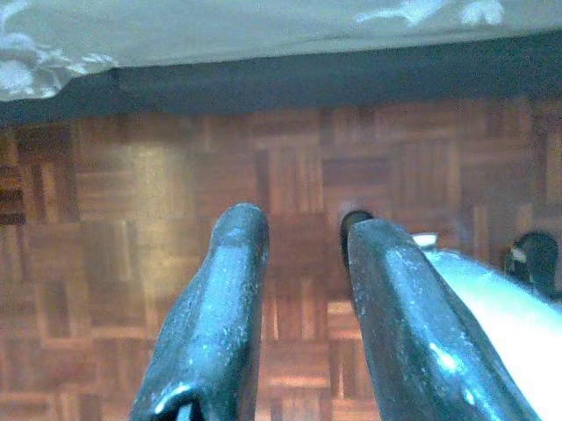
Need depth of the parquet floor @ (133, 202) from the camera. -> 739 mm
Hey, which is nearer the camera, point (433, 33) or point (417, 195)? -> point (433, 33)
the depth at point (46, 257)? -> 780 mm
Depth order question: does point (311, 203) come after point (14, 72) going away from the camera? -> yes
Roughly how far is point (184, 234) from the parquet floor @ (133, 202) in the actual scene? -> 130 mm
